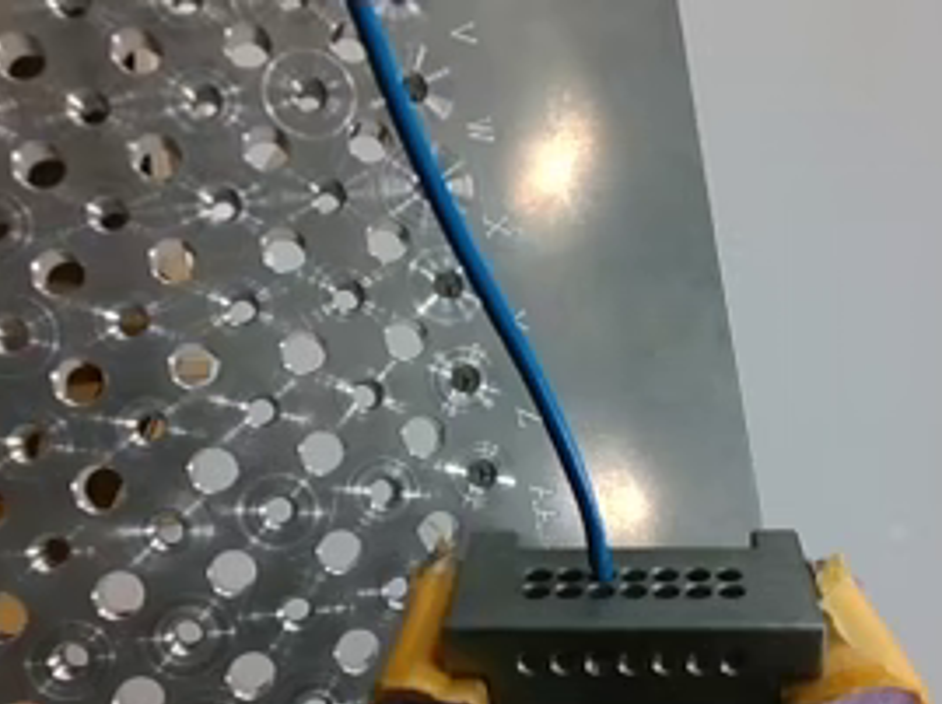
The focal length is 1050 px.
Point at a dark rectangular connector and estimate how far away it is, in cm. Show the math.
Pixel: (698, 635)
Edges: (449, 619), (821, 619)
Span in pixels = 821 - 449 = 372 px
True span ≈ 3.9 cm
Distance from the camera = focal length · true span / span in pixels = 1050 · 3.9 / 372 = 11.0 cm
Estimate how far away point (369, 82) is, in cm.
21.2
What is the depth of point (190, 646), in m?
0.20
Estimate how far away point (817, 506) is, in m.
0.30
